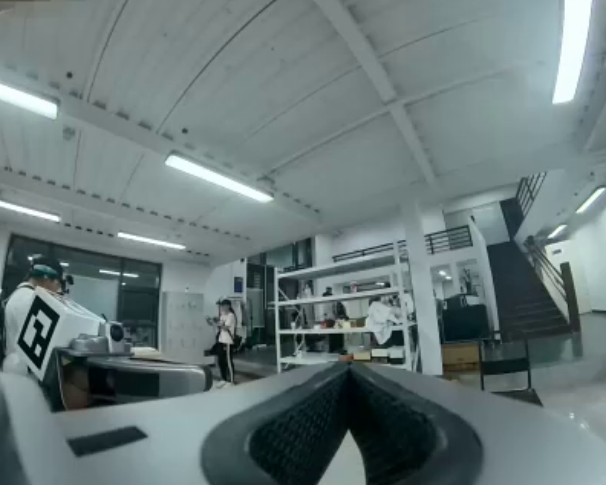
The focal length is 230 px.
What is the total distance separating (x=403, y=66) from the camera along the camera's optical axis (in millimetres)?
1393

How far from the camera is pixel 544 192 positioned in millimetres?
2821

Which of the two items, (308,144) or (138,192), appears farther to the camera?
(138,192)

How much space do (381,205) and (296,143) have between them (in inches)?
62.86

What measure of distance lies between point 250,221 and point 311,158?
6.696 ft

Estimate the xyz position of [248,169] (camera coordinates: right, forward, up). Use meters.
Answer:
(-0.659, 2.740, 0.867)

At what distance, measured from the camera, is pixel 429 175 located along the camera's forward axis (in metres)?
2.47

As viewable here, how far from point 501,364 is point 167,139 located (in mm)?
4015

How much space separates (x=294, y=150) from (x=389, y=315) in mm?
2068

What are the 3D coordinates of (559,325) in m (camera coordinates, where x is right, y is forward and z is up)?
(4.559, 2.479, -1.512)

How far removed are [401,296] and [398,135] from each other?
1.70 m

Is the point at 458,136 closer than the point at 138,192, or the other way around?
the point at 458,136

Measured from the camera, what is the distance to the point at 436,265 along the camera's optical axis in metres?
7.62

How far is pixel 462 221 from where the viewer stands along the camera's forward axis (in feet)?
26.69

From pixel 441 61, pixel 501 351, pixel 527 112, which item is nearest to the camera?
pixel 441 61

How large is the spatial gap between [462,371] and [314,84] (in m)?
3.50

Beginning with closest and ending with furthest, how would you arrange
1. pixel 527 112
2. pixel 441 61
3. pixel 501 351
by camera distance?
pixel 441 61, pixel 527 112, pixel 501 351

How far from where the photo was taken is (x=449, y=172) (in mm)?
2639

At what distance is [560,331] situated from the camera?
2.36m

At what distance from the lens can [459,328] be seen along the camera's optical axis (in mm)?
3336

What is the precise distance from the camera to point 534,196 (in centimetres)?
327.9

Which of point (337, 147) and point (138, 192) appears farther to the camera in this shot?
point (138, 192)

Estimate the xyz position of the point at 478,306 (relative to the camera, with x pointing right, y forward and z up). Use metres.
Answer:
(3.016, 3.225, -1.133)
